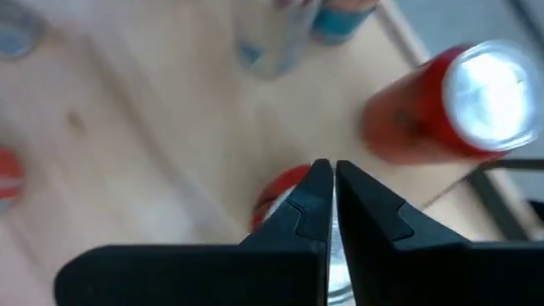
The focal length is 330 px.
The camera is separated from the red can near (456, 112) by 15 centimeters.
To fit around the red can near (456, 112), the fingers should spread 6 centimeters.
